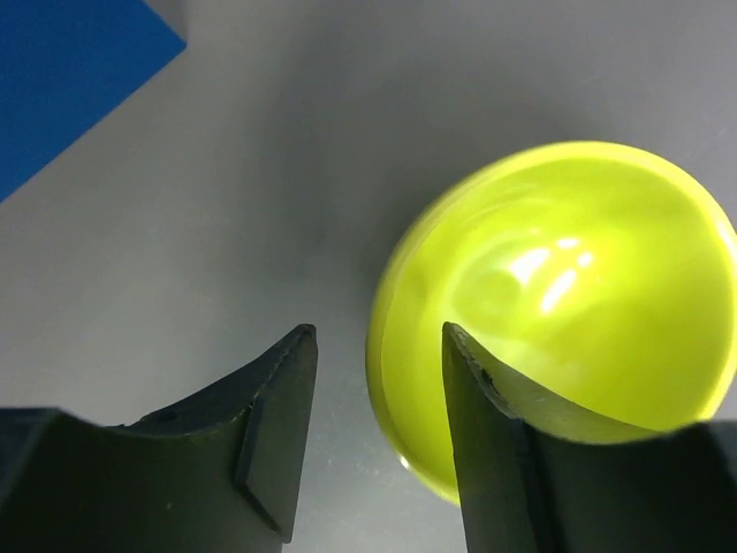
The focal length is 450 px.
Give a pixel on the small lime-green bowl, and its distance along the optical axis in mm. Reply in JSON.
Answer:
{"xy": [564, 287], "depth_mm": 161}

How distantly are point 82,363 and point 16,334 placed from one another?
0.94 inches

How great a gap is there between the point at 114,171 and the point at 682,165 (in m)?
0.210

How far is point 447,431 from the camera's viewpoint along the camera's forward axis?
0.486 feet

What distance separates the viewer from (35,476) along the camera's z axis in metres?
0.036

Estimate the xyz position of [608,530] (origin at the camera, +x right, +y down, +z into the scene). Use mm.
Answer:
(24, 26, 46)

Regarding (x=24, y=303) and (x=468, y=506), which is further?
(x=24, y=303)

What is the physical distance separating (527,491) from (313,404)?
0.428 ft

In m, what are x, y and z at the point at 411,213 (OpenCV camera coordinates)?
(0.014, -0.023, 0.166)

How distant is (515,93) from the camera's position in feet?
0.525

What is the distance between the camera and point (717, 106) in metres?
0.170

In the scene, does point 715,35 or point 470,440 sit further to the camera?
point 715,35

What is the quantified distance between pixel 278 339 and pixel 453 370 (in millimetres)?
76

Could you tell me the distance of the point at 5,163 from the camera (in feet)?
0.435

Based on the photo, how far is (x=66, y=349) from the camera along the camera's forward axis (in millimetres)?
164

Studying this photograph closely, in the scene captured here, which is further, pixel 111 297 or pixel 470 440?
pixel 111 297

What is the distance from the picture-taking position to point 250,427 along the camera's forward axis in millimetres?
78

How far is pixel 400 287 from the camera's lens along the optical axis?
12.1cm
